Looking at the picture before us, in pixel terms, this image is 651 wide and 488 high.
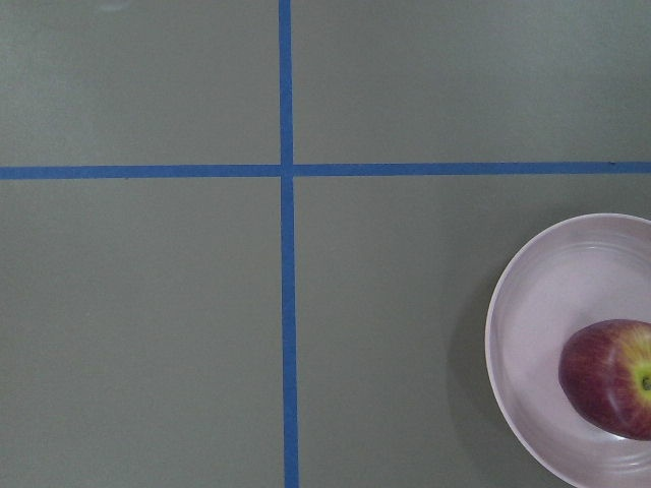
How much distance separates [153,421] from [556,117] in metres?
0.405

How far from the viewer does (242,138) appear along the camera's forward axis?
0.386 metres

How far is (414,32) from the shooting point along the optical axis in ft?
1.336

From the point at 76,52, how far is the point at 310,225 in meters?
0.245

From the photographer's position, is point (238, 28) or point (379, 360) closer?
point (379, 360)

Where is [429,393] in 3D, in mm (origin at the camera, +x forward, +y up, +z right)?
(359, -113, 79)

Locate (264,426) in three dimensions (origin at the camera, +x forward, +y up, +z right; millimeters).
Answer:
(351, -134, -45)

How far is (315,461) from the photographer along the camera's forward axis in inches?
13.73

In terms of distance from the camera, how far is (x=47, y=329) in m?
0.357

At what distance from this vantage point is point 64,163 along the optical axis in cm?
37.8

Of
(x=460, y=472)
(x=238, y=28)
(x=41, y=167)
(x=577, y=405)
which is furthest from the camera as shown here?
(x=238, y=28)

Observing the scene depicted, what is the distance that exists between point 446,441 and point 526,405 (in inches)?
2.59

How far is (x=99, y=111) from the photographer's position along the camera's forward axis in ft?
1.265

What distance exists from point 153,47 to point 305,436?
1.110 ft

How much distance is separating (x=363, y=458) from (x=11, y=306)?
0.290m

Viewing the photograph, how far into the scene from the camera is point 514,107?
1.310 ft

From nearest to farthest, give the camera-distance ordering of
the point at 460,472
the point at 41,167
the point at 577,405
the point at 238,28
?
the point at 577,405 → the point at 460,472 → the point at 41,167 → the point at 238,28

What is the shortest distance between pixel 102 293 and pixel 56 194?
8.8 centimetres

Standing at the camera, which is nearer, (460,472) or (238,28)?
(460,472)

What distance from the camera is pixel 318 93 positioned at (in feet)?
1.296

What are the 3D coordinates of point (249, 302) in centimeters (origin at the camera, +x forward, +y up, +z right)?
(36.6, -4.4, -5.9)

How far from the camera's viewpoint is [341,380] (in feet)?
1.177
